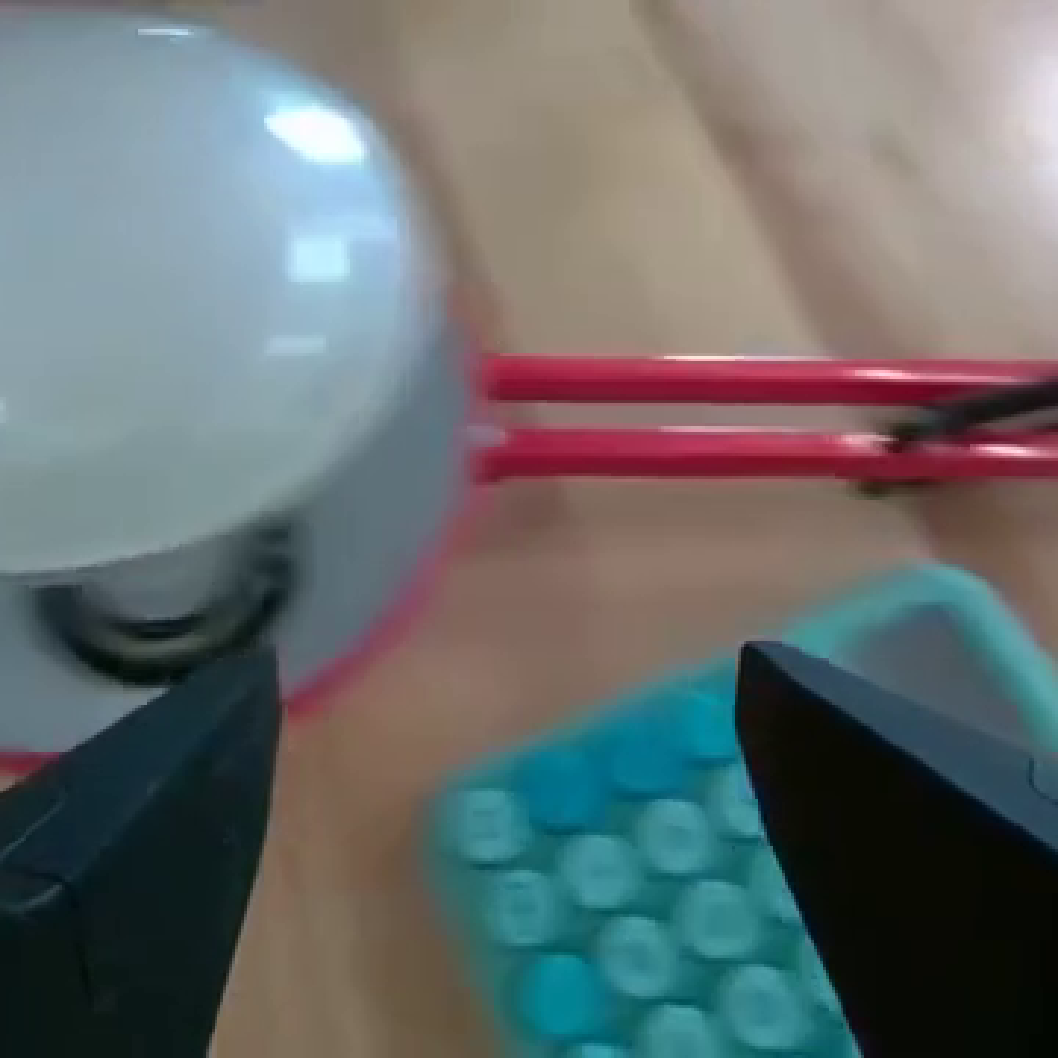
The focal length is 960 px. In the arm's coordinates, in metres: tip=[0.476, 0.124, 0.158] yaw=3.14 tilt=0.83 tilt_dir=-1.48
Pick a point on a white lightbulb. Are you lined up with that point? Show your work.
White lightbulb: at (72, 295)
Where the gripper would land if lowered straight down: (546, 856)
Error right in the picture ≈ -0.055 m
Error up in the picture ≈ 0.046 m
Picture right, in the arm's axes = (cos(yaw), sin(yaw)) = (cos(3.14), sin(3.14)) = (-1.000, 0.002)
Picture up, in the arm's axes = (-sin(yaw), cos(yaw)) = (-0.002, -1.000)
Move = error right · picture right + error up · picture up = -0.055 · (-1.000, 0.002) + 0.046 · (-0.002, -1.000) = (0.055, -0.046) m
Target = tip + move = (0.476, 0.124) + (0.055, -0.046) = (0.531, 0.078) m
Distance to move = √(0.055² + (-0.046)²) = 0.072 m
Lined up (within 0.02 m)? 0.072 ≥ 0.02, so no
